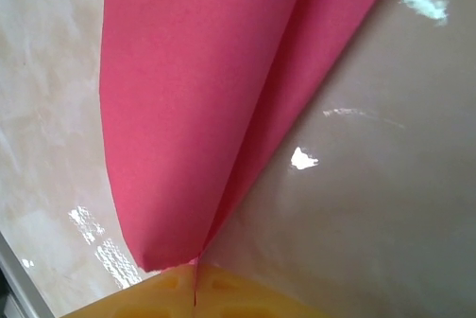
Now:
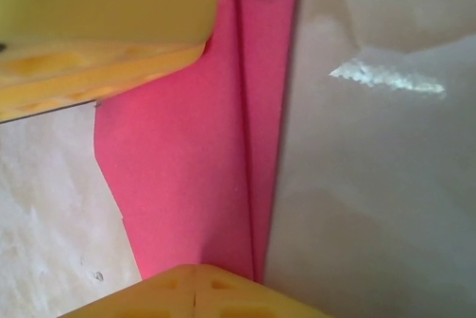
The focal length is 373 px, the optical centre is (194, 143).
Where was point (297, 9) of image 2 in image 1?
moved
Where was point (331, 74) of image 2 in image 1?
moved
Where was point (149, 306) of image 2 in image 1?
on the gripper
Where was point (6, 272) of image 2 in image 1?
out of view
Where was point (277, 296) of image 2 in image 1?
on the gripper
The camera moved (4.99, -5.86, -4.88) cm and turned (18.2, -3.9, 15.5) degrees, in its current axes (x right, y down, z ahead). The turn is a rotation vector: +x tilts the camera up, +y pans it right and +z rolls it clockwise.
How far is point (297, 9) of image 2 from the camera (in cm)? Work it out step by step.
Match in image 1: it moved, so can't triangulate
Depth by eye ≈ 7.1 cm
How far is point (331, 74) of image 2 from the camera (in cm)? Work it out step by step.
Match in image 1: it moved, so can't triangulate
Depth by eye ≈ 6.8 cm
